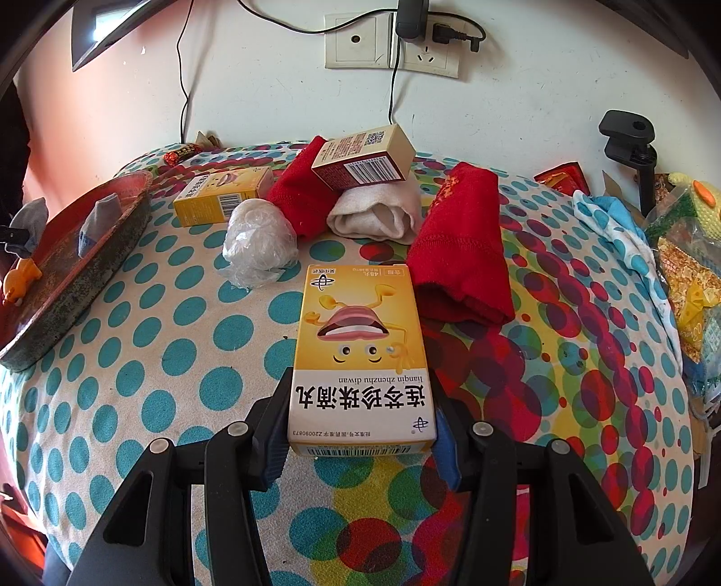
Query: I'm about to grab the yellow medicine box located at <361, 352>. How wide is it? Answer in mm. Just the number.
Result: 50
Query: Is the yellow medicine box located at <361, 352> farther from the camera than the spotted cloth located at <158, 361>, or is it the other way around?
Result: spotted cloth
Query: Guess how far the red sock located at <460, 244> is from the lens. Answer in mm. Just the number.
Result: 128
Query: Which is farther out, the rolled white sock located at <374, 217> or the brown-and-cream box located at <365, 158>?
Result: rolled white sock
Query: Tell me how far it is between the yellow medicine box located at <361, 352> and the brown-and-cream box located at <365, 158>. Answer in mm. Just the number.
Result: 115
